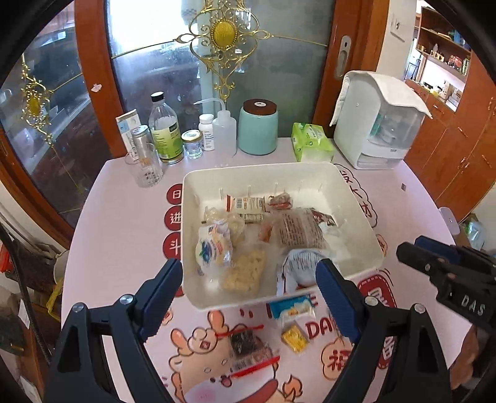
1. Regardless of apparent size in the photo, which is smaller, the pale crumbly snack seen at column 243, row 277 or the teal jar?
[1] the pale crumbly snack
[2] the teal jar
1
2. Horizontal direction for moving the teal jar to the red label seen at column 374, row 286? (left/right)
[1] left
[2] right
2
3. From the camera's viewpoint, does the teal jar sit closer or farther than the pale crumbly snack?
[1] closer
[2] farther
2
